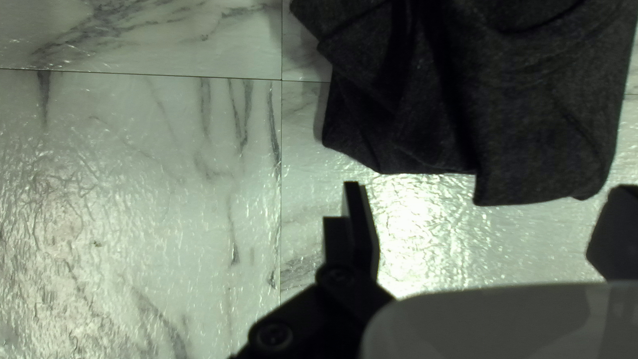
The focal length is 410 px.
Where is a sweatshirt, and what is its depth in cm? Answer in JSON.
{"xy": [465, 87], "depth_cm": 18.4}
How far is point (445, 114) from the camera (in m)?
0.195
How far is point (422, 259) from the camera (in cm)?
28.8
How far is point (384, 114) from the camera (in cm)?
22.1
